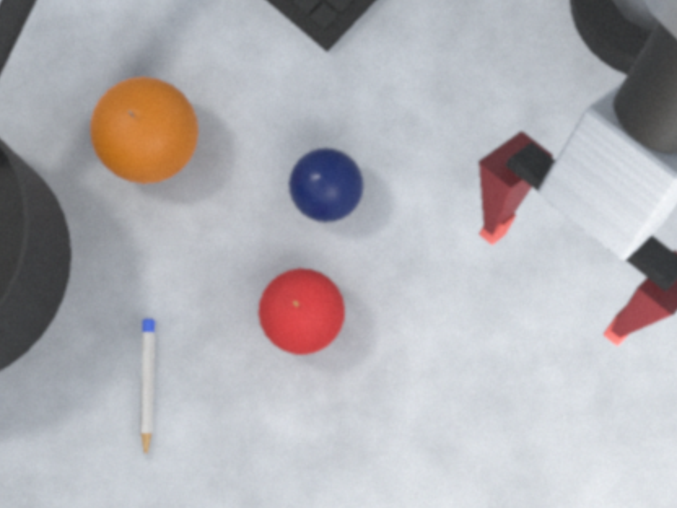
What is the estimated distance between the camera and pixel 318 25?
41.88 inches

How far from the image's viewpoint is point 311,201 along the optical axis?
1.001m

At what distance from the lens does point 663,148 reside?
580 millimetres

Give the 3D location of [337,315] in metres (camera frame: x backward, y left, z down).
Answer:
(-0.988, 0.000, 0.044)

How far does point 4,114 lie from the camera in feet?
3.571

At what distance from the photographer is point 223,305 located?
1.042 metres

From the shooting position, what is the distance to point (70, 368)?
104.3 cm

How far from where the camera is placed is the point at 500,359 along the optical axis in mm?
1015

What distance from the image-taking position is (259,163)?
1.062 m

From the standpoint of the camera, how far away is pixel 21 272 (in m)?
0.947
